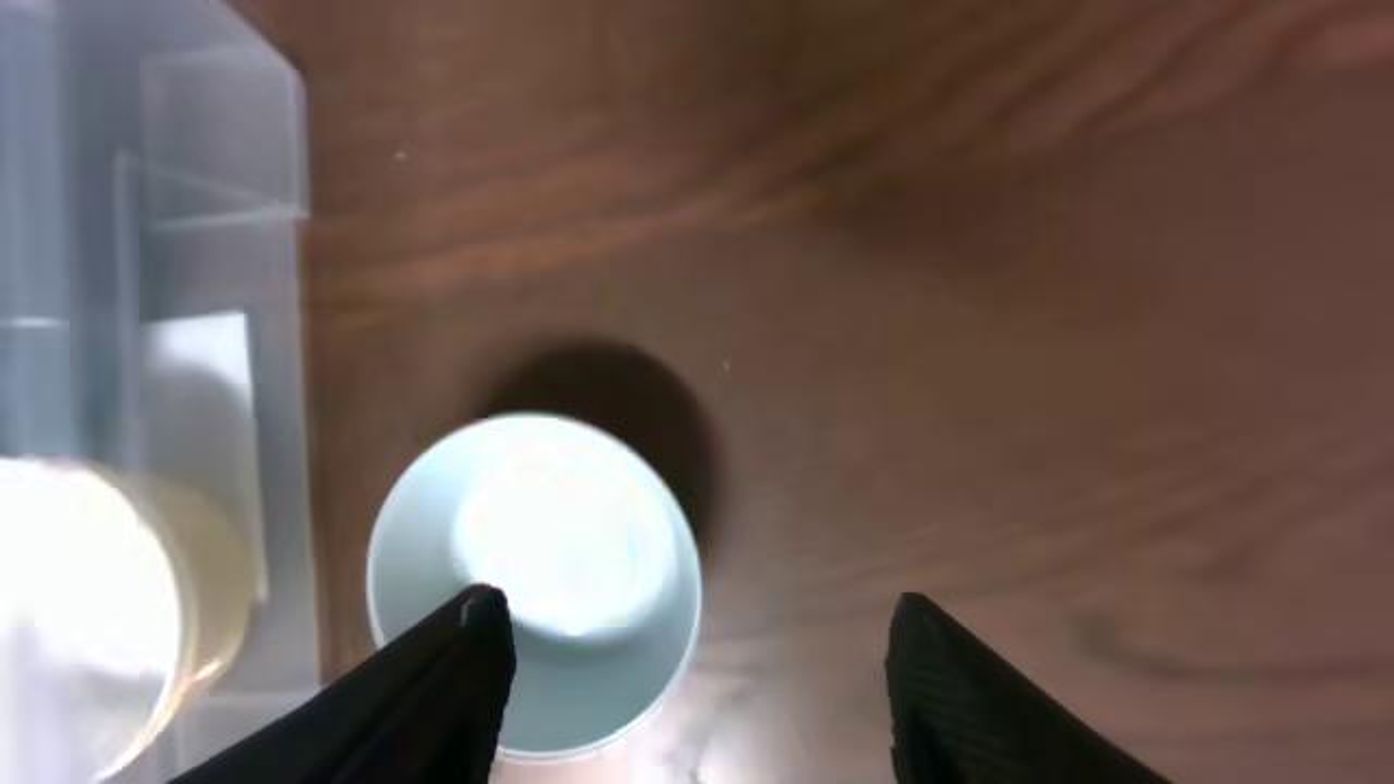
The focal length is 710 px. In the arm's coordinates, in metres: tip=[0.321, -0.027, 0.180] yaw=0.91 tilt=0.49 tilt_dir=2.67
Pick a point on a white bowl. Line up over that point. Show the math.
White bowl: pixel (530, 510)
Going straight down, the gripper lands at: (740, 501)
Offset right in the image ≈ -0.086 m
Offset up in the image ≈ -0.006 m
Image right, in the arm's axes = (cos(yaw), sin(yaw)) = (cos(0.91), sin(0.91)) = (0.614, 0.790)
Image up, in the arm's axes = (-sin(yaw), cos(yaw)) = (-0.790, 0.614)
Move = offset right × image right + offset up × image up = -0.086 × (0.614, 0.790) + (-0.006) × (-0.790, 0.614) = (-0.048, -0.072) m
New position = tip + move = (0.321, -0.027) + (-0.048, -0.072) = (0.273, -0.099) m
Distance to move = √((-0.048)² + (-0.072)²) = 0.087 m
Lined up already (within 0.02 m)? 0.087 ≥ 0.02, so no
